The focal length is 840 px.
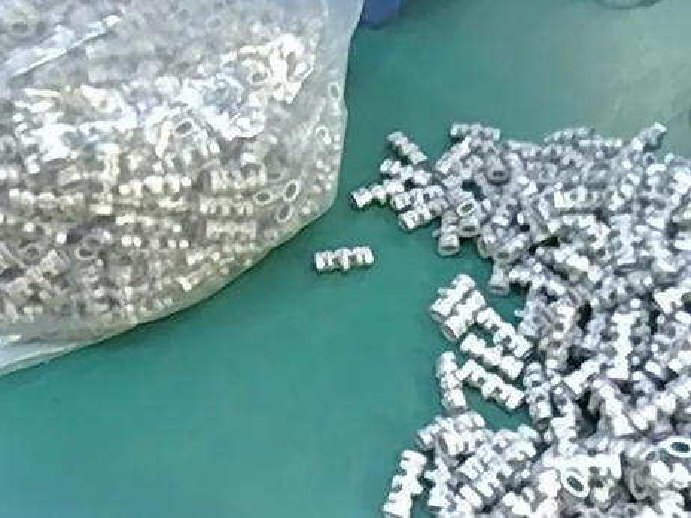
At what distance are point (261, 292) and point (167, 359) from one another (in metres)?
0.060

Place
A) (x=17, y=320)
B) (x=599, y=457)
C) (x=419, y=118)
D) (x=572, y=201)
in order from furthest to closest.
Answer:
(x=419, y=118), (x=572, y=201), (x=17, y=320), (x=599, y=457)

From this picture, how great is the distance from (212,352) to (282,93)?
0.404 feet

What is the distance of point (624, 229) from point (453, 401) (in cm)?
11.9

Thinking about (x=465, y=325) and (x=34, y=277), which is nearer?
(x=34, y=277)

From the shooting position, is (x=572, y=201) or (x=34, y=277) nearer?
(x=34, y=277)

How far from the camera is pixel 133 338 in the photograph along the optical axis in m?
0.393

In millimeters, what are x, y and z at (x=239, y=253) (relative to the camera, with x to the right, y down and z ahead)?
(-50, -2, 396)

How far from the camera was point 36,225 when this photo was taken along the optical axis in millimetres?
349

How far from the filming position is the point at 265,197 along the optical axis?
1.277 ft

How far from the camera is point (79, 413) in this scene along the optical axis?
0.359m

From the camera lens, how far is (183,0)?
0.438 meters

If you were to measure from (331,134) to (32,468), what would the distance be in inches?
8.50

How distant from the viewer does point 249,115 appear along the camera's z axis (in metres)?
0.369

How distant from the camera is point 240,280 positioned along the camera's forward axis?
42.2cm

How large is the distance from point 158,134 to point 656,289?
22.8cm

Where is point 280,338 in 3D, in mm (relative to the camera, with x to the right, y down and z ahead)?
(-31, 38, 396)

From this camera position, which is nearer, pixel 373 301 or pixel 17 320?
pixel 17 320

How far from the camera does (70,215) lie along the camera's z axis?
349 millimetres

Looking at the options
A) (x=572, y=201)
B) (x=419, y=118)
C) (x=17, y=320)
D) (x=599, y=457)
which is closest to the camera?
(x=599, y=457)

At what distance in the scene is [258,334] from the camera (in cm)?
39.6

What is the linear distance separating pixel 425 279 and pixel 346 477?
12.6 cm

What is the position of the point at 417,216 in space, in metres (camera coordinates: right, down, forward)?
(0.039, -0.023, 0.459)
